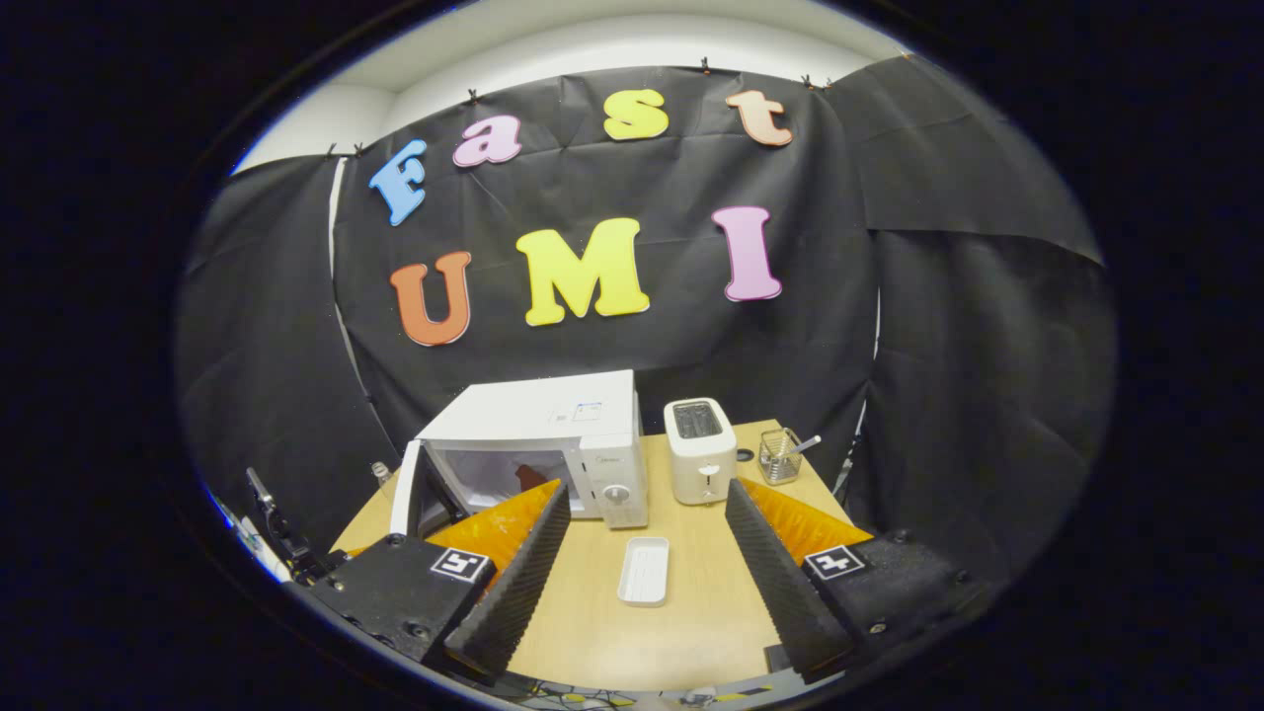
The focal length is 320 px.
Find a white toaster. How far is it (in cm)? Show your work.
Pixel: (701, 449)
Endpoints: (670, 455), (736, 447)
Apparent size = sqrt((736 - 670)^2 + (455 - 447)^2) = 66 px
Physical size: about 12.3 cm
Distance = focal length * physical size / apparent size = 320 * 12.3 / 66 = 59.6 cm
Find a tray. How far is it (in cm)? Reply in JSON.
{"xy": [644, 570], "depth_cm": 42.5}
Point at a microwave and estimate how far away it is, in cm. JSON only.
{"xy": [553, 444], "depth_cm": 47.9}
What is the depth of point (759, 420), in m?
0.98
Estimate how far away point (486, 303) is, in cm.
85.1
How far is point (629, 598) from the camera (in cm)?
36.4
